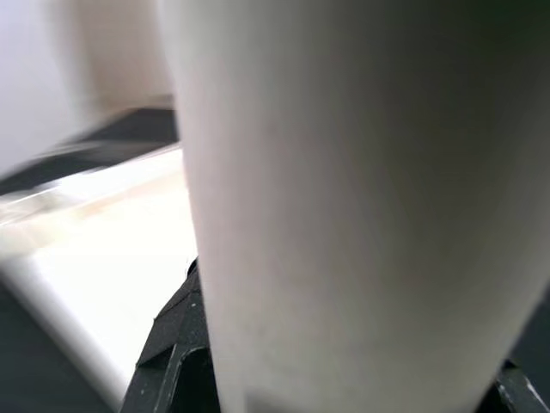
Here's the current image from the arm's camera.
the spot at <106, 219> camera range ... 28.6 cm
the spot at <313, 191> camera range ... 4.4 cm
the spot at <396, 169> camera range ... 4.1 cm
the spot at <248, 177> camera range ... 4.7 cm
the spot at <64, 344> camera range ... 20.9 cm
the spot at <277, 317> camera range ... 5.5 cm
the spot at <206, 85> depth ... 4.6 cm
est. distance the spot at <206, 85> to the spot at <248, 177> ... 1.4 cm
